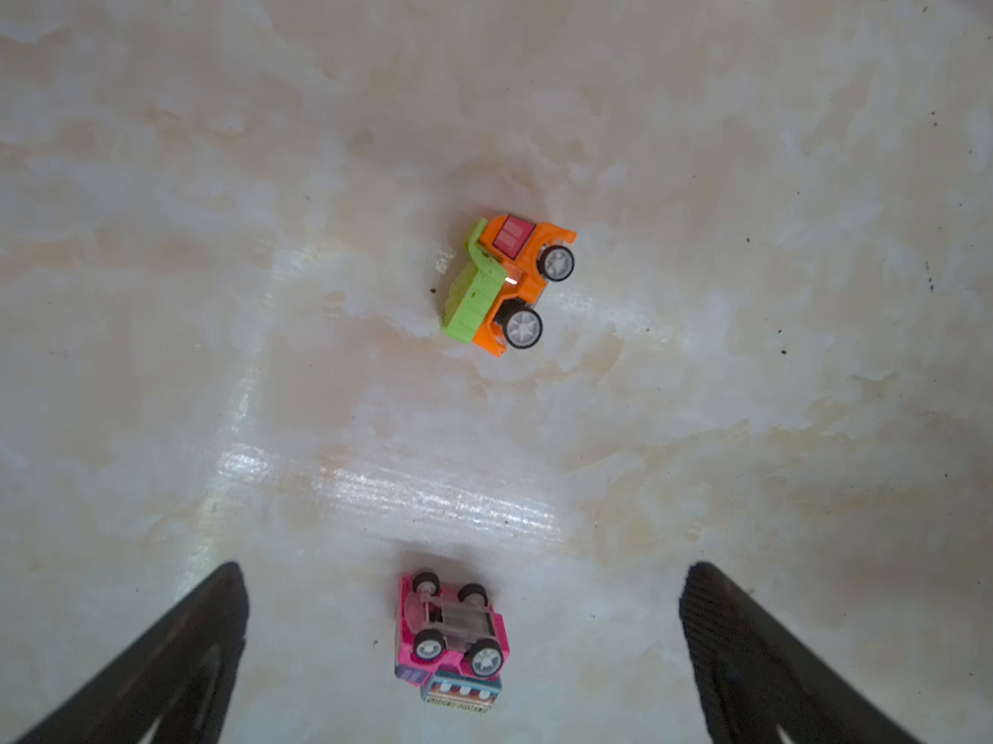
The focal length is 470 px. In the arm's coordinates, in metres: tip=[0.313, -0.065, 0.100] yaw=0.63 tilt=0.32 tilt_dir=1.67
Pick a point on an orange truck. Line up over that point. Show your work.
Orange truck: at (521, 255)
Going straight down, the gripper lands at: (424, 409)
Offset right in the picture ≈ 0.031 m
Offset up in the picture ≈ 0.058 m
Picture right, in the arm's axes = (cos(yaw), sin(yaw)) = (cos(0.63), sin(0.63)) = (0.808, 0.589)
Picture up, in the arm's axes = (-sin(yaw), cos(yaw)) = (-0.589, 0.808)
Move = offset right × picture right + offset up × picture up = 0.031 × (0.808, 0.589) + 0.058 × (-0.589, 0.808) = (-0.009, 0.065) m
New position = tip + move = (0.313, -0.065) + (-0.009, 0.065) = (0.304, 0.000) m
Length of the move = √((-0.009)² + 0.065²) = 0.066 m
Lined up before moving (within 0.02 m)? 0.066 ≥ 0.02, so no
